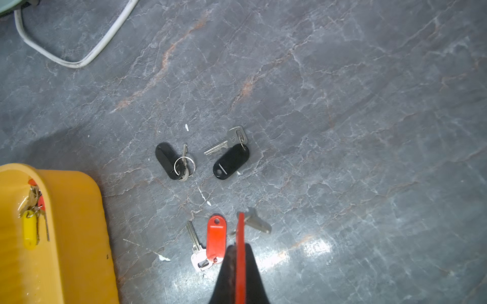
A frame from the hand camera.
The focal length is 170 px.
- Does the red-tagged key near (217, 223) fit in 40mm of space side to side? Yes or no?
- yes
